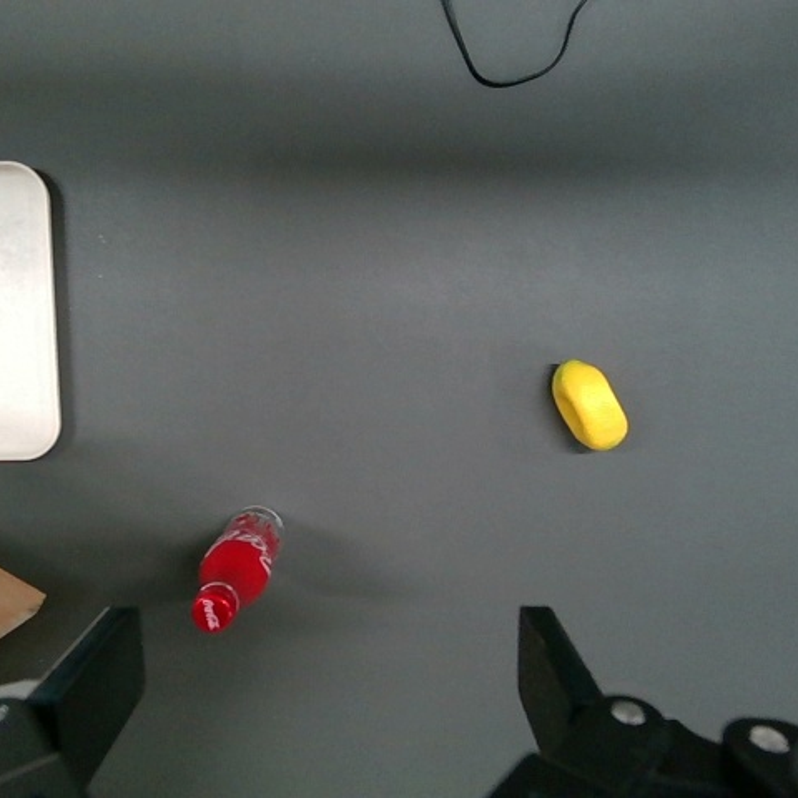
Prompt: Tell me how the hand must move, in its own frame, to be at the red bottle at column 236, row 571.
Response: Left 84 millimetres / down 110 millimetres / forward 298 millimetres.

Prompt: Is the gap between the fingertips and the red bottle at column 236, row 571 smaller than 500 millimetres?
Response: Yes.

